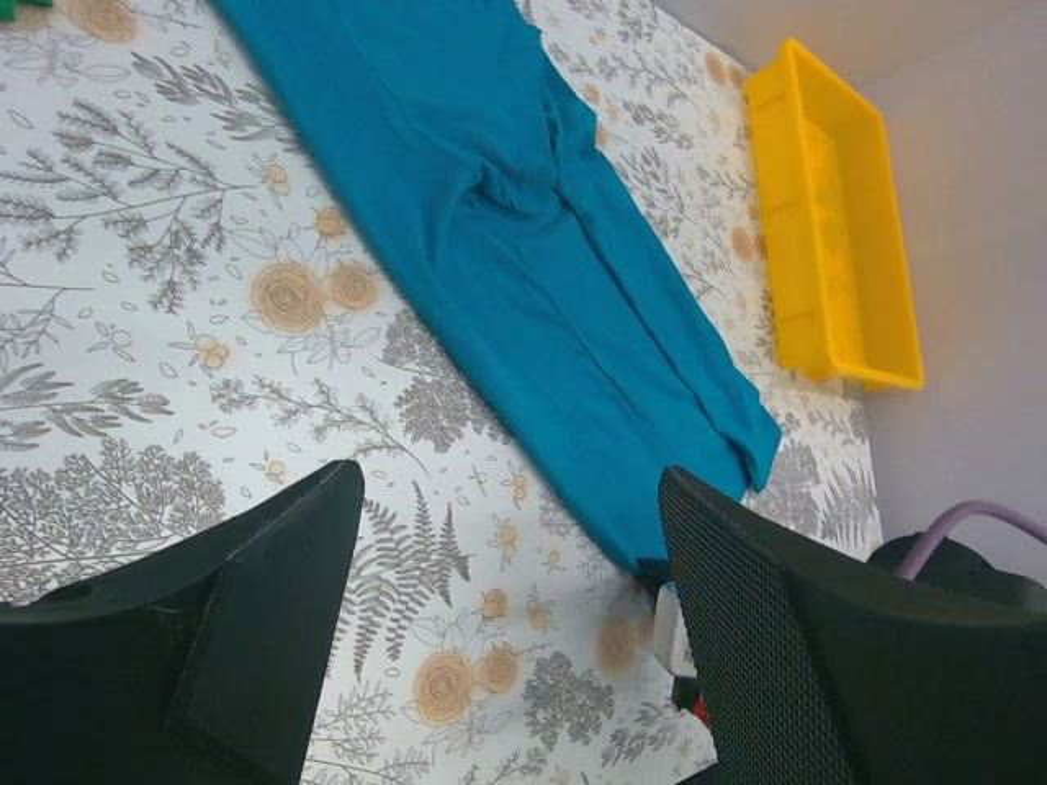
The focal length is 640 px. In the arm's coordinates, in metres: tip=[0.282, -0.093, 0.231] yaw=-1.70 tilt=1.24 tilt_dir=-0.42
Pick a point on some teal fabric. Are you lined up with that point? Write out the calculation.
Teal fabric: at (434, 113)
Where the gripper would land if it went straight down: (223, 519)
Offset right in the picture: about 0.098 m
Offset up in the picture: about 0.271 m
Picture right, in the arm's axes = (cos(yaw), sin(yaw)) = (cos(-1.70), sin(-1.70)) = (-0.129, -0.992)
Picture up, in the arm's axes = (-sin(yaw), cos(yaw)) = (0.992, -0.129)
Move = offset right * picture right + offset up * picture up = 0.098 * (-0.129, -0.992) + 0.271 * (0.992, -0.129) = (0.256, -0.132) m
Target = tip + move = (0.282, -0.093) + (0.256, -0.132) = (0.538, -0.225) m
Length of the move = sqrt(0.256^2 + (-0.132)^2) = 0.288 m
Lined up (within 0.02 m)? 0.288 >= 0.02, so no
